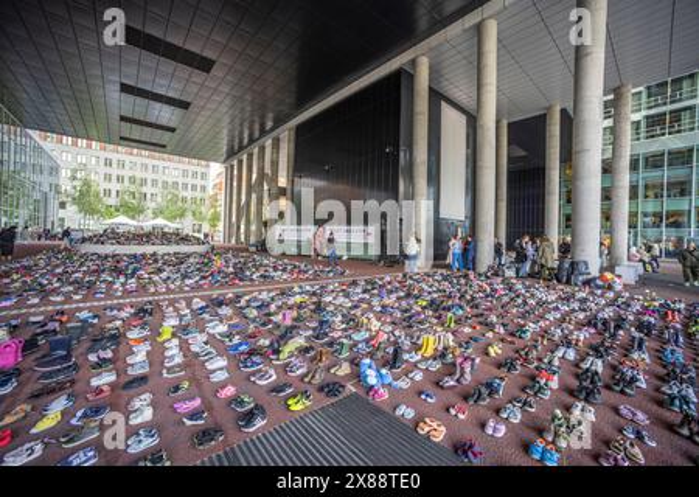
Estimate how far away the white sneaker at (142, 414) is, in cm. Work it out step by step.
Edge pixels: (128, 418), (153, 411)
Physical size across the line of sight: about 21.8 cm
Size in the image = sqrt((153 - 128)^2 + (418 - 411)^2) = 26 px
Focal length: about 280 px
Depth = focal length * physical size / size in the image = 280 * 21.8 / 26 = 234.8 cm
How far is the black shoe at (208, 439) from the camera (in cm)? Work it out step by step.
Edge pixels: (193, 442), (223, 431)
Physical size across the line of sight: about 23.5 cm
Size in the image = sqrt((223 - 193)^2 + (442 - 431)^2) = 32 px
Depth = focal length * physical size / size in the image = 280 * 23.5 / 32 = 205.6 cm
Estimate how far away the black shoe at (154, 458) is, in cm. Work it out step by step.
Edge pixels: (137, 462), (171, 462)
Physical size across the line of sight: about 22.4 cm
Size in the image = 171 - 137 = 34 px
Depth = focal length * physical size / size in the image = 280 * 22.4 / 34 = 184.5 cm
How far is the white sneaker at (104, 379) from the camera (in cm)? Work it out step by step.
Edge pixels: (89, 381), (116, 376)
Physical size across the line of sight: about 28.5 cm
Size in the image = sqrt((116 - 89)^2 + (381 - 376)^2) = 27 px
Depth = focal length * physical size / size in the image = 280 * 28.5 / 27 = 295.6 cm
